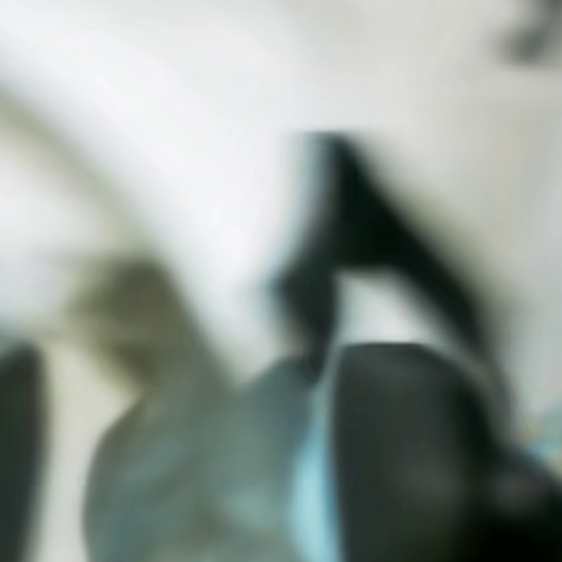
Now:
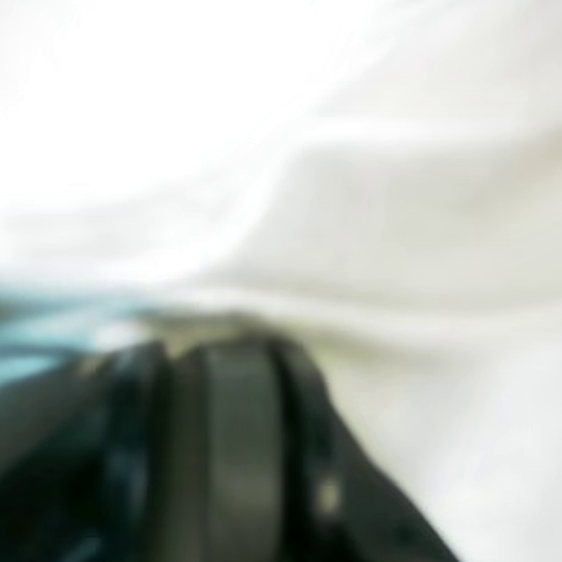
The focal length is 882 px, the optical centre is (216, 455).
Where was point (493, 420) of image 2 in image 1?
out of view
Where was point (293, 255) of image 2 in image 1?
out of view
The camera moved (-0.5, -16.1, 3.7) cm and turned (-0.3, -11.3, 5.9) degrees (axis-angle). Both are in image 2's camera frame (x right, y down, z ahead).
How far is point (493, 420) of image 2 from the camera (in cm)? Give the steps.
Match in image 1: out of view, so can't triangulate
Depth ≈ 14.4 cm
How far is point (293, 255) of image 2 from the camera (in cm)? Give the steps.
Match in image 1: out of view, so can't triangulate
Depth ≈ 12.5 cm
